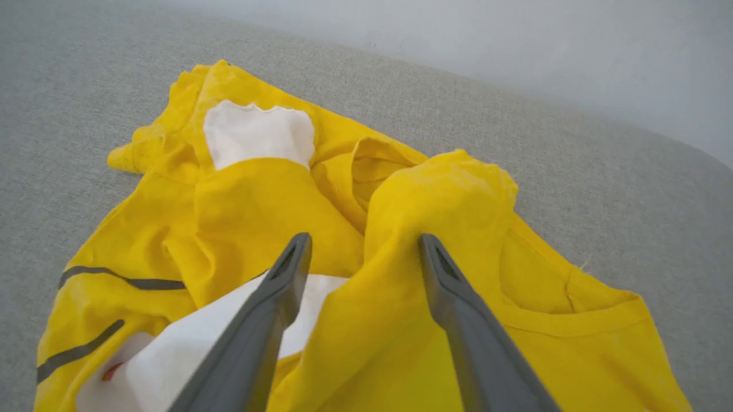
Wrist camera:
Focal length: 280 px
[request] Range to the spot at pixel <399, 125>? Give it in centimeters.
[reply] 21.1cm
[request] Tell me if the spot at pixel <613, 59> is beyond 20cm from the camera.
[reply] yes
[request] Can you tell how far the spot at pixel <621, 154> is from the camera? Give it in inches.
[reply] 9.3in
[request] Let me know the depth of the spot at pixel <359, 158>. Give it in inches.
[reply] 7.1in
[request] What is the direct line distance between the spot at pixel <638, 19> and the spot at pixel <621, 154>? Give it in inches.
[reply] 5.7in
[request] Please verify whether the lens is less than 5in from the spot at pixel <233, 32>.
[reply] no
